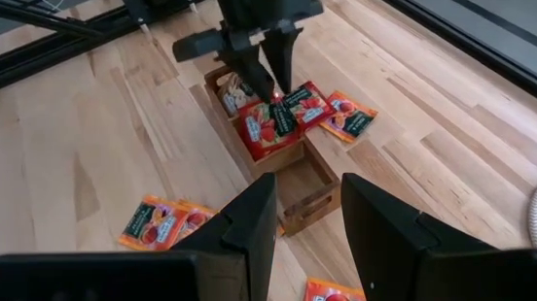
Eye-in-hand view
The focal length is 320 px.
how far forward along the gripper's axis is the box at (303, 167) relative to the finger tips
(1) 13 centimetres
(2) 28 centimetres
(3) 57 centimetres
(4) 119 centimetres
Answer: 2
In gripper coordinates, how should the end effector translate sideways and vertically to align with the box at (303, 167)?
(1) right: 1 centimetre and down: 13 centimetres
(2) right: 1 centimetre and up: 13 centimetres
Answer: 1
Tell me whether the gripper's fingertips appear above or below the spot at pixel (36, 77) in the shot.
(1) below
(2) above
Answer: 1
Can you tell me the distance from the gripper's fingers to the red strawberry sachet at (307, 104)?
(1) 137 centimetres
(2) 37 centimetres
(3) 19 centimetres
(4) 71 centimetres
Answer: 2
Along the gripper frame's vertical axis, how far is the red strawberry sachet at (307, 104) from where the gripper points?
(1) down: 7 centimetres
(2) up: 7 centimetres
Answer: 1
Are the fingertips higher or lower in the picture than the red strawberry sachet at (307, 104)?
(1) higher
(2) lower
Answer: 2
